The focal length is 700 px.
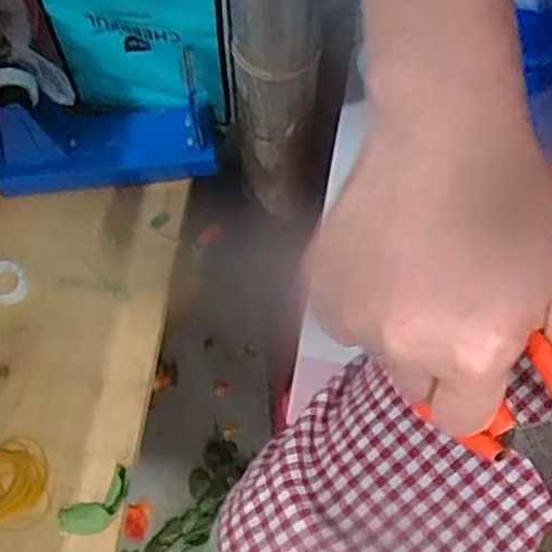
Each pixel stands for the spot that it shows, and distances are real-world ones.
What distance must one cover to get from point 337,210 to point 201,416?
0.72m

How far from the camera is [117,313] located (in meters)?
0.62

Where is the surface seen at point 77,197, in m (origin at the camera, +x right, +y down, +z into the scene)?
(-0.185, -0.072, 0.663)

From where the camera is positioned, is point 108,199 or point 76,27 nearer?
point 76,27

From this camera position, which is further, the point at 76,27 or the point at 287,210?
the point at 287,210

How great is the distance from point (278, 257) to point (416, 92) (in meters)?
0.69

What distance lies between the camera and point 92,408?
58.9 cm

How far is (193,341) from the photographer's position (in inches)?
35.83

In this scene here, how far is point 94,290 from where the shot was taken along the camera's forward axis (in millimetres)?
628

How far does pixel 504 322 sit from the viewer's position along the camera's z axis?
211 mm

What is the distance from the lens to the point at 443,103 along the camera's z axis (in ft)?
0.74

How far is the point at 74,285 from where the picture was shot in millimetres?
627

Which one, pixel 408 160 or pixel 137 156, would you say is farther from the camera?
pixel 137 156

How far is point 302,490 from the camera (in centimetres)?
38.9

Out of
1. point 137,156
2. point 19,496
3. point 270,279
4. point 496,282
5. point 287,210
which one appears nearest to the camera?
point 496,282

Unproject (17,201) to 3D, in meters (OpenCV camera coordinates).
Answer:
(-0.241, -0.068, 0.661)

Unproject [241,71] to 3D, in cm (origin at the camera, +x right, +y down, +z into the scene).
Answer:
(-2.9, -17.1, 60.6)

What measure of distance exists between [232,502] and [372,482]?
0.300 ft

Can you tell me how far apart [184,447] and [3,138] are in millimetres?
443

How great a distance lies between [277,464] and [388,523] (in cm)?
7.3

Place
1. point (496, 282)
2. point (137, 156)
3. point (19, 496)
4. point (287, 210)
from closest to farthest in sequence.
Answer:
point (496, 282) → point (19, 496) → point (137, 156) → point (287, 210)

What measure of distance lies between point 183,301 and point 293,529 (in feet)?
1.80

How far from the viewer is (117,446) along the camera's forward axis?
58.0cm
